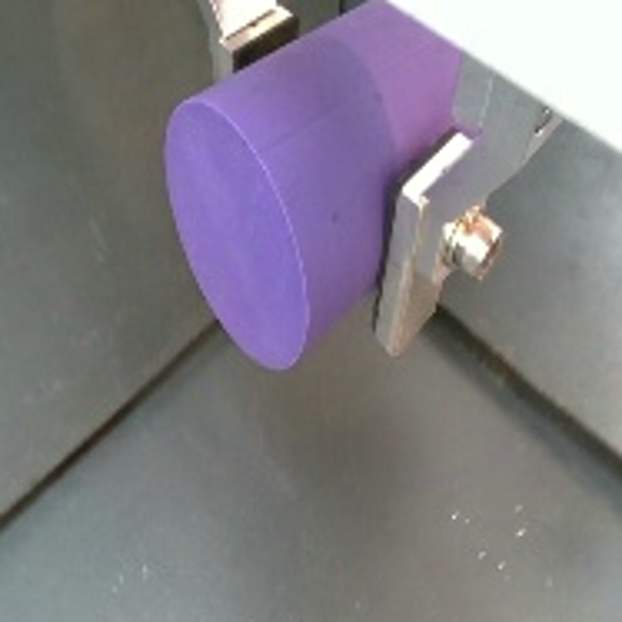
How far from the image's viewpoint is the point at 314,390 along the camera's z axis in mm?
216

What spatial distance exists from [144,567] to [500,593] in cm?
12.4

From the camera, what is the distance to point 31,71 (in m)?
0.18

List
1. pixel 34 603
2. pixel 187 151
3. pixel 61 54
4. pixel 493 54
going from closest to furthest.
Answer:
pixel 493 54 < pixel 187 151 < pixel 34 603 < pixel 61 54

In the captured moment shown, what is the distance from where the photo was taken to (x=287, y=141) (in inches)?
4.59

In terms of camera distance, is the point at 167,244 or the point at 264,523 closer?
the point at 264,523

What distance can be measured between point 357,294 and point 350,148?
0.03m

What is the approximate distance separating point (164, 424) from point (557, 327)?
0.16 m

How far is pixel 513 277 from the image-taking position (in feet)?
0.72

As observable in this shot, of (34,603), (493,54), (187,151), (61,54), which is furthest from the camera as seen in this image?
(61,54)

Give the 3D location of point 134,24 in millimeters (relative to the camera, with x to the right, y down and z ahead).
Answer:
(-68, -83, 202)

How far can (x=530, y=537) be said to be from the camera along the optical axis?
19.0 centimetres

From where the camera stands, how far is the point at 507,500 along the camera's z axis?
0.646 ft

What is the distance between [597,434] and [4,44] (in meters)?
0.24

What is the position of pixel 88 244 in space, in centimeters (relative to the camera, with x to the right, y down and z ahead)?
(-8.3, -1.8, 19.1)

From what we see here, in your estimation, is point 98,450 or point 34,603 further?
point 98,450

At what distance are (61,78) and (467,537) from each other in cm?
19.2

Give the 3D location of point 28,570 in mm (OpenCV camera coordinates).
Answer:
(-97, 67, 171)

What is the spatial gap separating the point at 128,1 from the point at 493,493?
0.20 metres

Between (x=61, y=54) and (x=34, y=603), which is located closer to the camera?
(x=34, y=603)

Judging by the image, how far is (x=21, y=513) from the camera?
18.1 centimetres

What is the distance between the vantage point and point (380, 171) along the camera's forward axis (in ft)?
0.42

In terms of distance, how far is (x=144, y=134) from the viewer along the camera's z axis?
0.20 metres
